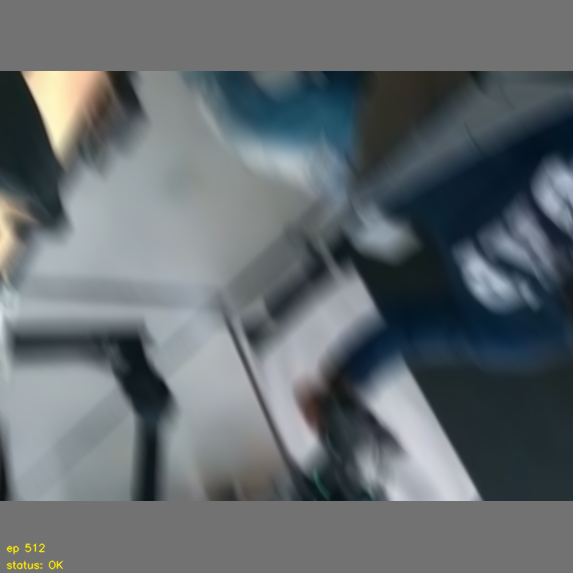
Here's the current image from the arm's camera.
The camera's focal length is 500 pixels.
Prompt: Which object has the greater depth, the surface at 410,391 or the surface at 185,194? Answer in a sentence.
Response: My answer is the surface at 410,391.

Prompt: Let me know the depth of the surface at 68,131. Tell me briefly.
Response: 0.46 m, roughly.

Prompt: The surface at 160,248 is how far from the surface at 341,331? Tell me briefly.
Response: approx 0.97 m

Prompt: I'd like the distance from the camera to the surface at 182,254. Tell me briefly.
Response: 2.23 m from the camera.

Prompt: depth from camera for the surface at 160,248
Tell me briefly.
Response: Somewhere near 2.13 m.

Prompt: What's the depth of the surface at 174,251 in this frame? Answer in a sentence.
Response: It's roughly 2.18 m from the lens.

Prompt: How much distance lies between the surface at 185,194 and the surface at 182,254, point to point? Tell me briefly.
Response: Straight line: 0.40 m.

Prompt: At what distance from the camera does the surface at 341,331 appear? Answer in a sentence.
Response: It's roughly 2.47 m from the lens.

